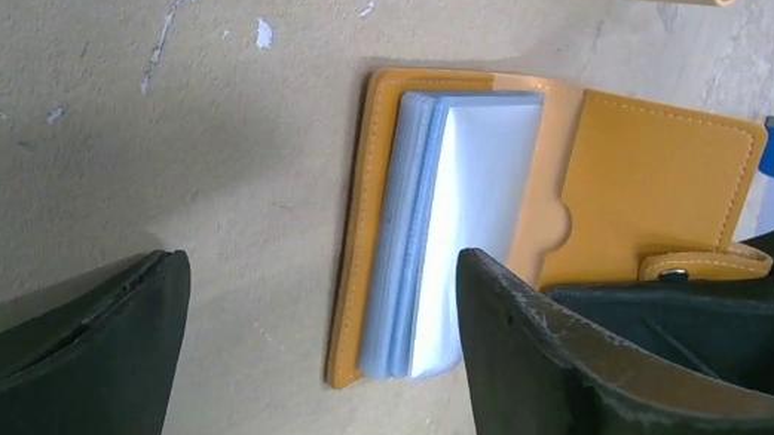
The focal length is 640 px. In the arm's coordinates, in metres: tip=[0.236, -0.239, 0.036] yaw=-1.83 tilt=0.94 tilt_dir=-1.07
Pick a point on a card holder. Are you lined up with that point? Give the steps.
Card holder: pixel (642, 165)
Going straight down, the gripper lands at: (246, 232)
Error right in the picture: about 0.129 m
Error up in the picture: about 0.005 m
Picture right, in the arm's axes = (cos(yaw), sin(yaw)) = (cos(-1.83), sin(-1.83)) = (-0.256, -0.967)
Picture up, in the arm's axes = (-sin(yaw), cos(yaw)) = (0.967, -0.256)
Move = error right * picture right + error up * picture up = 0.129 * (-0.256, -0.967) + 0.005 * (0.967, -0.256) = (-0.028, -0.126) m
New position = tip + move = (0.236, -0.239) + (-0.028, -0.126) = (0.208, -0.365) m
Length of the move = sqrt((-0.028)^2 + (-0.126)^2) = 0.129 m
Lined up (within 0.02 m)? 0.129 >= 0.02, so no
